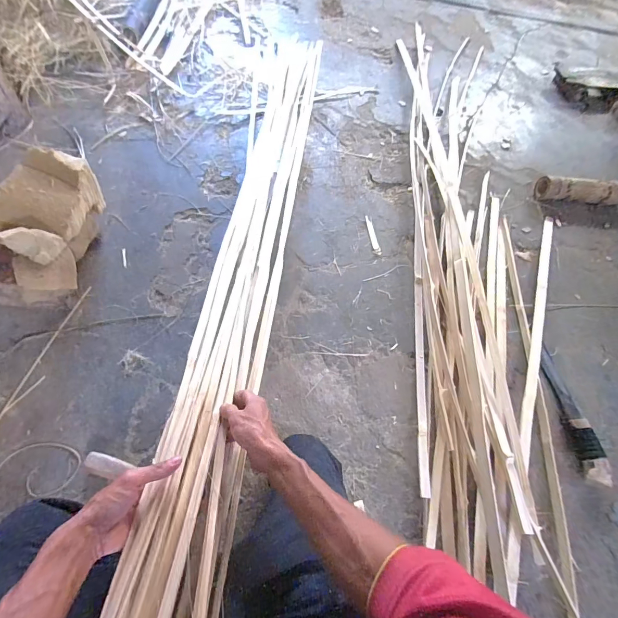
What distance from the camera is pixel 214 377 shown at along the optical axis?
517 mm

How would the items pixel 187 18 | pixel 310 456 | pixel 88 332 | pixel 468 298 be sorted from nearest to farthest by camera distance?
pixel 310 456 < pixel 88 332 < pixel 468 298 < pixel 187 18

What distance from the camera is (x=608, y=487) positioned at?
745 millimetres

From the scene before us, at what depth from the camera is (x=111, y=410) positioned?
72.4cm

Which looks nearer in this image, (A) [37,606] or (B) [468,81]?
(A) [37,606]

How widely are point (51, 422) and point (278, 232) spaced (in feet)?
2.085

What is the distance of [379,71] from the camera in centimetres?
138.9

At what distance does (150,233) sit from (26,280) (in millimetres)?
317

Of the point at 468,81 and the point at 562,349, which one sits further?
the point at 468,81

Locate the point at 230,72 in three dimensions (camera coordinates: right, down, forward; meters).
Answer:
(-0.290, -0.878, 1.280)

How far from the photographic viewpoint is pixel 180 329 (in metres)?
0.819

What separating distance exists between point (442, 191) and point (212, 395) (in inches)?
36.08

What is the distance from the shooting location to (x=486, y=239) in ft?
3.435

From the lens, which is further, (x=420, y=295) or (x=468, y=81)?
(x=468, y=81)

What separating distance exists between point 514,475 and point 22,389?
1029mm

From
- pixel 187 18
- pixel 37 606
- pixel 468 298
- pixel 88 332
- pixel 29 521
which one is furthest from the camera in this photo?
pixel 187 18

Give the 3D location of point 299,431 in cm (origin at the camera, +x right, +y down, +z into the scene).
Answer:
(-2.1, 27.1, 75.3)

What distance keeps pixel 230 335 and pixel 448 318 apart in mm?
571

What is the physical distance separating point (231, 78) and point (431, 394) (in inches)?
50.09

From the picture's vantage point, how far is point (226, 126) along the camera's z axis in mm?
1151

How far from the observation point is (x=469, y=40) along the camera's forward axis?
1573mm

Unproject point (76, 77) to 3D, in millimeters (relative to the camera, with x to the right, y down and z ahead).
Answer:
(-764, -761, 1137)

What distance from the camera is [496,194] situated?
3.758ft
